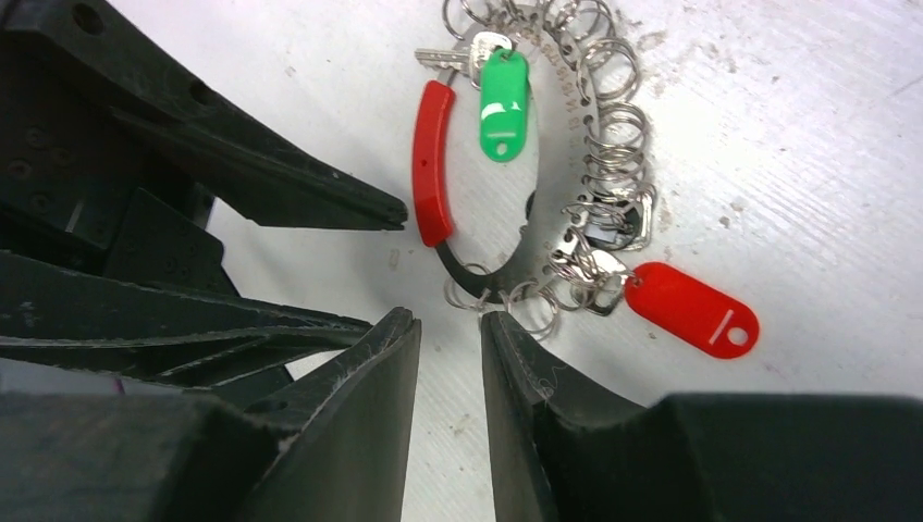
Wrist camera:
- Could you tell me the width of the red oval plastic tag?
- 2.1 centimeters
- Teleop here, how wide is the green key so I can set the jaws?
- 2.2 centimeters
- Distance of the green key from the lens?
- 21.1 centimeters
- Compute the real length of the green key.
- 5.0 centimeters
